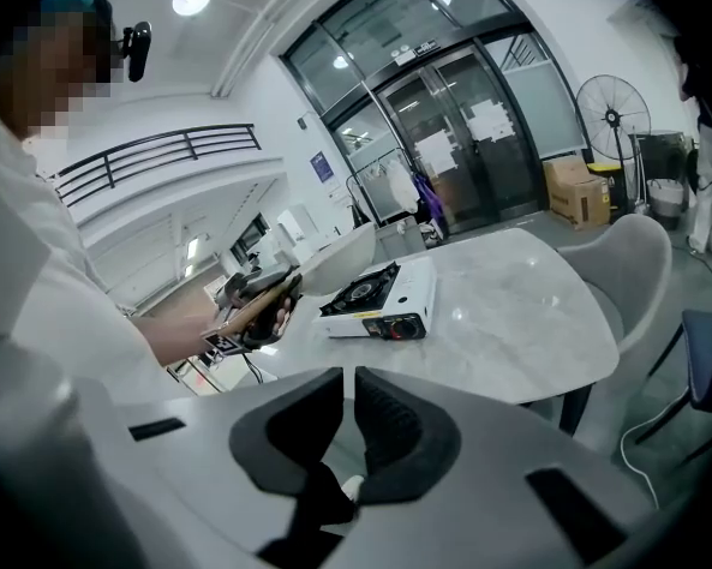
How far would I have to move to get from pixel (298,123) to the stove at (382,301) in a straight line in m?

about 3.38 m

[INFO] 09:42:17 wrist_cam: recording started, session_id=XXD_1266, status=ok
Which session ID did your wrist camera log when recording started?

The session ID logged was XXD_1266.

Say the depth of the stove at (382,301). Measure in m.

about 0.43 m

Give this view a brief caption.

Gripper's view of a room with double doors

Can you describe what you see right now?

A person in a white top stands at a pale marble-look table with a portable stove on it, in a bright room with glass doors, a standing fan and a railed upper level.

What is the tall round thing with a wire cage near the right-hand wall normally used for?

Blowing air to cool people

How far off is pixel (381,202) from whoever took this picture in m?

about 2.85 m

